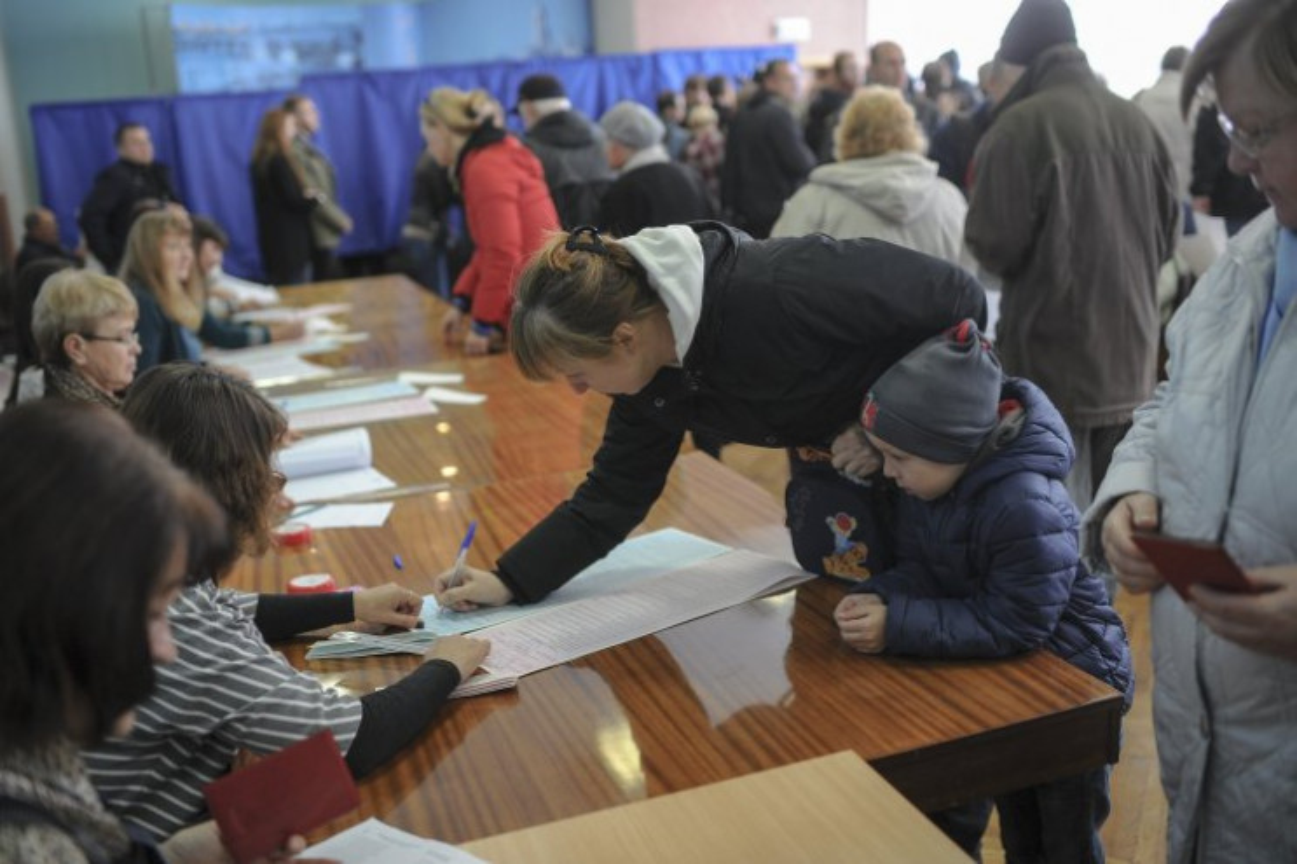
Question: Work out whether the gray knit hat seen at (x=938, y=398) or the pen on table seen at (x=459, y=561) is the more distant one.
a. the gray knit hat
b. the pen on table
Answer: b

